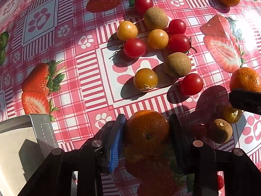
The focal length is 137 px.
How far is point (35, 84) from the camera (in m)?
0.14
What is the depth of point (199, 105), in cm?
14.3
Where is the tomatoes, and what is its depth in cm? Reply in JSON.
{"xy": [134, 47], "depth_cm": 13.2}
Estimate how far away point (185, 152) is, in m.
0.07
